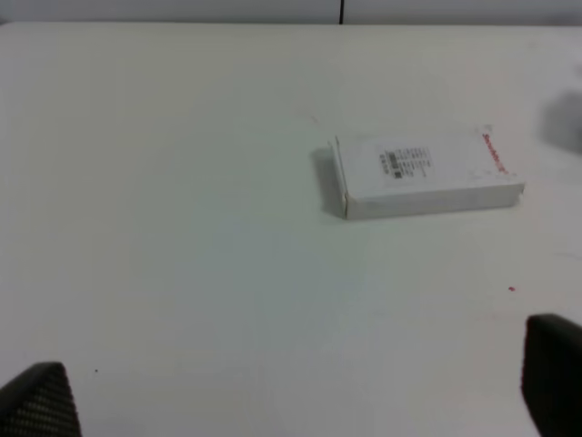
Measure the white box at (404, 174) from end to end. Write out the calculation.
True size ≈ 14.1 cm
Opposite edges: (338, 179), (505, 167)
Apparent size = √((505 − 338)² + (179 − 167)²) = 167 px
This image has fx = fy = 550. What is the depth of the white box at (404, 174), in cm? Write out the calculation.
Distance = focal length × true size / apparent size = 550 × 14.1 / 167 = 46.4 cm
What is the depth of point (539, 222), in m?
0.45
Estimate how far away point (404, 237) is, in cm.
44.1
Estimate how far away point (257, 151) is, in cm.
50.4
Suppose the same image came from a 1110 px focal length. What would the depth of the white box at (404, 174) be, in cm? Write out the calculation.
Distance = focal length × true size / apparent size = 1110 × 14.1 / 167 = 93.7 cm
